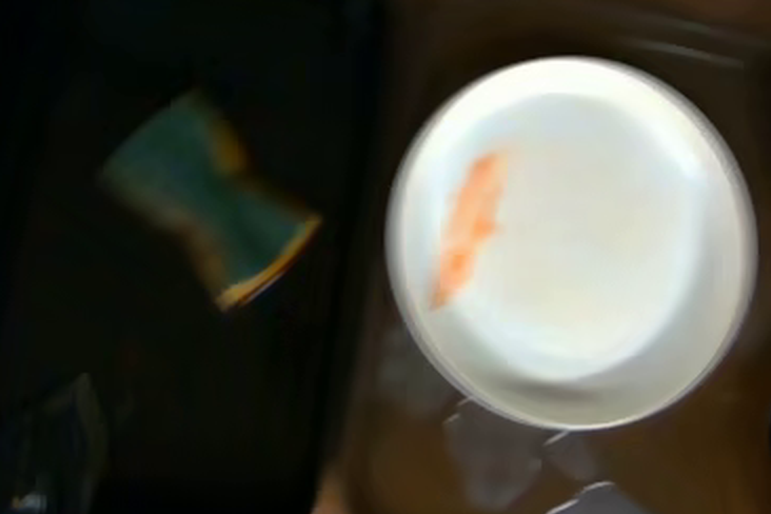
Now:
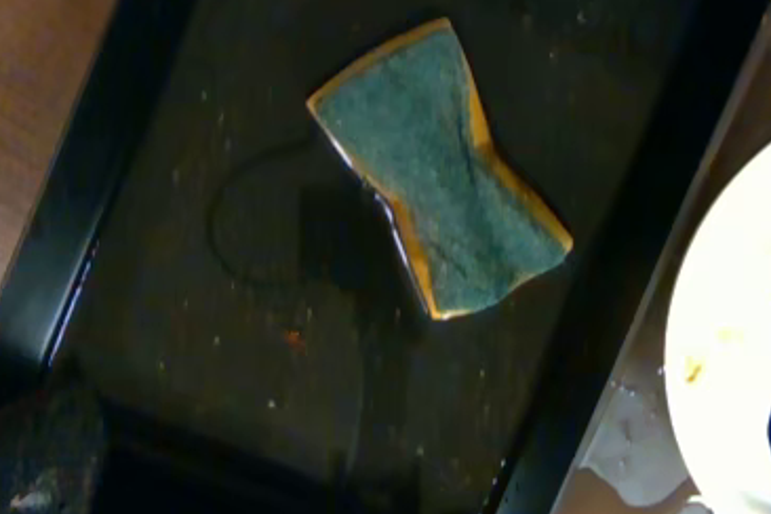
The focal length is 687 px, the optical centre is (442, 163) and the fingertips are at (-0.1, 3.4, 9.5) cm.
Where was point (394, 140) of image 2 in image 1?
[166, 179]
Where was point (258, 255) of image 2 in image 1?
[84, 285]
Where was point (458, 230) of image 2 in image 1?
[230, 230]
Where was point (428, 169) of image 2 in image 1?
[195, 194]
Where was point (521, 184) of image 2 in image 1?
[276, 191]
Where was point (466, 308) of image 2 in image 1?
[247, 281]
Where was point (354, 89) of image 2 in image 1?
[131, 151]
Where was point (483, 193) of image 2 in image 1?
[241, 201]
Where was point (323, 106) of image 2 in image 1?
[111, 167]
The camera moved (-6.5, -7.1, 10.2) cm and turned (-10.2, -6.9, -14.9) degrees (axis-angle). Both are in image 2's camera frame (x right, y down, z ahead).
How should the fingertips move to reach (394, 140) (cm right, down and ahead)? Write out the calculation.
In image 1: (166, 179)
Lens distortion: small
Without the rotation = (166, 179) rotated by (10.2, 6.9, 14.9) degrees = (274, -1)
Disparity in y = -1 - 140 = -141 px
Pixels from centre = -1 - 163 = -164 px
Depth = (focal length * move down - pixels from centre * move ahead) / disparity = (687 * (-7.1) - (-164) * 10.2) / (-141) = (-4877.7 - (-1672.8)) / (-141) = -3204.9 / (-141) = 22.7 cm
Right of the camera = (x - centre x) * depth / focal length = (394 - 442) * 22.7 / 687 = -1.6 cm
Down from the camera = (y - centre y) * depth / focal length = (140 - 163) * 22.7 / 687 = -0.8 cm
From the fingertips = (right, down, depth) - fingertips = (-1.6, -0.8, 22.7) - (-0.1, 3.4, 9.5) = (-1.5, -4.2, 13.2) cm
Between the fingers? no
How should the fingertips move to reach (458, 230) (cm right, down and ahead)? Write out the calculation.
In image 1: (230, 230)
Lens distortion: small
Without the rotation = (230, 230) rotated by (10.2, 6.9, 14.9) degrees = (322, 64)
Disparity in y = 64 - 230 = -166 px
Pixels from centre = 64 - 163 = -99 px
Depth = (focal length * move down - pixels from centre * move ahead) / disparity = (687 * (-7.1) - (-99) * 10.2) / (-166) = (-4877.7 - (-1009.8)) / (-166) = -3867.9 / (-166) = 23.3 cm
Right of the camera = (x - centre x) * depth / focal length = (458 - 442) * 23.3 / 687 = 0.5 cm
Down from the camera = (y - centre y) * depth / focal length = (230 - 163) * 23.3 / 687 = 2.3 cm
From the fingertips = (right, down, depth) - fingertips = (0.5, 2.3, 23.3) - (-0.1, 3.4, 9.5) = (0.6, -1.1, 13.8) cm
Between the fingers? no
